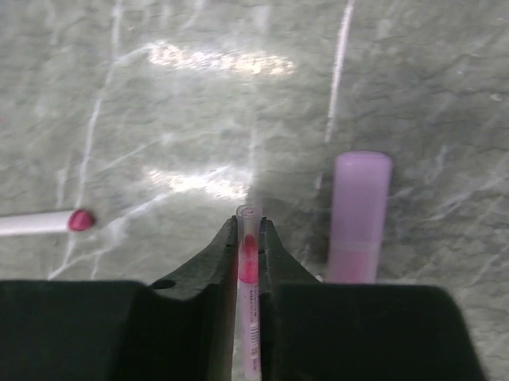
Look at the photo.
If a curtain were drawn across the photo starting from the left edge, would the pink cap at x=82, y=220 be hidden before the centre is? Yes.
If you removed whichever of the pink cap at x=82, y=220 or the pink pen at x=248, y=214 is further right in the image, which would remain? The pink cap.
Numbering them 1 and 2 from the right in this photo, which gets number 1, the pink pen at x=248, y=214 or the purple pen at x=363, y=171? The purple pen.
